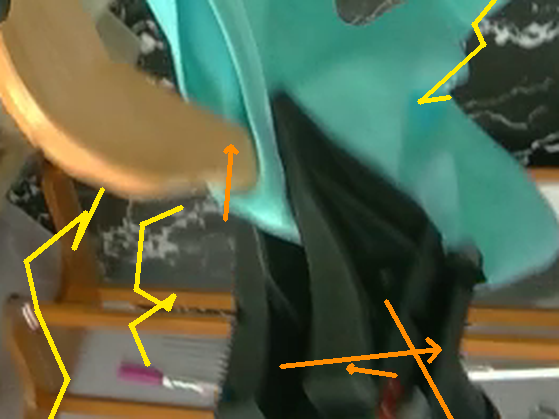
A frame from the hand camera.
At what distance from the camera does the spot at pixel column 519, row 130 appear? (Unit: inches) 27.5 inches
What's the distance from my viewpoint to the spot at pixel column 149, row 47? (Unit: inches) 26.8 inches
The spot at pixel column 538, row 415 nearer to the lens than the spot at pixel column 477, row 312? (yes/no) Yes
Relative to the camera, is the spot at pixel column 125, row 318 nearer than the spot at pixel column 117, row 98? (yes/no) No
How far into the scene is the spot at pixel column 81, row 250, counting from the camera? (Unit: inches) 32.7 inches
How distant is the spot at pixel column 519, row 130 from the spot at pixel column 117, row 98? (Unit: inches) 19.7 inches
